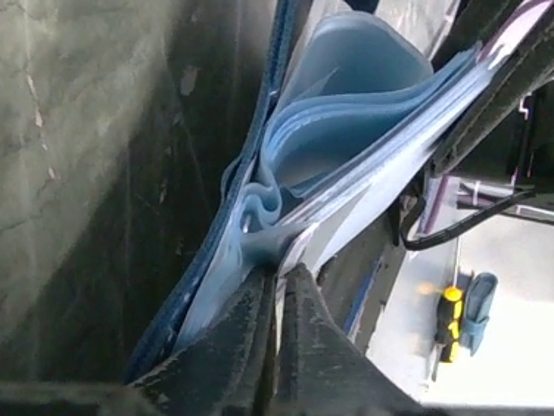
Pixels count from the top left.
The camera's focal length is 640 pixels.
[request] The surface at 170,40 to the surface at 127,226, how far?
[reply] around 44 mm
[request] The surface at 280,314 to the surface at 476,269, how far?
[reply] around 1079 mm
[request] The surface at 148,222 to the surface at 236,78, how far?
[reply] around 53 mm
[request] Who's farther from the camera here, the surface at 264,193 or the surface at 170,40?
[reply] the surface at 170,40
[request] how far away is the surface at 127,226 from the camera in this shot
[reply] around 147 mm
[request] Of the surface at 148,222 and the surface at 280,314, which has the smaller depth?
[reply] the surface at 280,314
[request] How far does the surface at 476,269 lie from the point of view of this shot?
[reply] around 1125 mm
